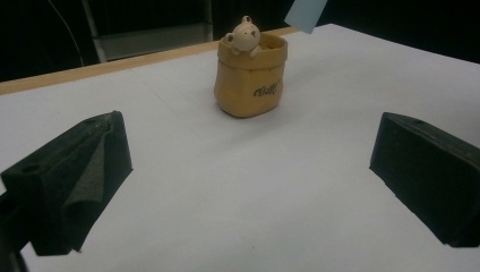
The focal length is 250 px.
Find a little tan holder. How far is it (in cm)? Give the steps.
Location: (249, 83)
Edges: (218, 72), (282, 78)
Apparent span = √((282 − 218)² + (78 − 72)²) = 64 px
Real span ≈ 7.3 cm
Depth = focal length × real span ÷ apparent span = 250 × 7.3 ÷ 64 = 28.5 cm
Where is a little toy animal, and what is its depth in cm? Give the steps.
Location: (243, 37)
Edges: (233, 52), (256, 28)
Apparent span = √((256 − 233)² + (52 − 28)²) = 33 px
Real span ≈ 3.1 cm
Depth = focal length × real span ÷ apparent span = 250 × 3.1 ÷ 33 = 23.5 cm
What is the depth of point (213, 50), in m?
0.473
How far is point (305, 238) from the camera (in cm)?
17.4
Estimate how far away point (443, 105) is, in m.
0.329
